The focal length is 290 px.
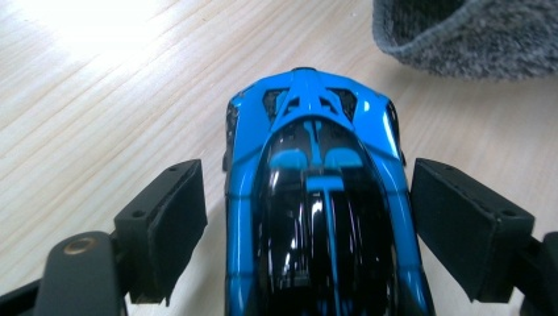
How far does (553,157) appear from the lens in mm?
136

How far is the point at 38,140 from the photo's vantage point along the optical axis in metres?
0.131

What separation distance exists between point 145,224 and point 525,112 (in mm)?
181

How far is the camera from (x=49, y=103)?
5.49 inches

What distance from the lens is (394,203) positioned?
7.8 centimetres

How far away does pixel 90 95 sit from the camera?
0.142m

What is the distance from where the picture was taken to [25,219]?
11.7 centimetres

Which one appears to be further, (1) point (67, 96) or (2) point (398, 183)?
(1) point (67, 96)

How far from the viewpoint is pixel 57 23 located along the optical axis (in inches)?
6.32

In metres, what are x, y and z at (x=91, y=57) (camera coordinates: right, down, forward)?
(-0.100, -0.054, 0.151)

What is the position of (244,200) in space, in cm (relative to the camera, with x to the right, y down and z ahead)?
(-1.0, 1.2, 7.8)

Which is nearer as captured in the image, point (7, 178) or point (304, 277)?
point (304, 277)

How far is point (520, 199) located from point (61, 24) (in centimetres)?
25.2

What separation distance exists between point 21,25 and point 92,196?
0.383 feet

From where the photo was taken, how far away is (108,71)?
0.486 feet

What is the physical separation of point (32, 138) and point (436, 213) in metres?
0.168

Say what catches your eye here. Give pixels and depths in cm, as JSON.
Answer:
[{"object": "blue toy car", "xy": [316, 198], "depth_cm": 7.5}]

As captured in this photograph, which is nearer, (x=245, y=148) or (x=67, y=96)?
(x=245, y=148)
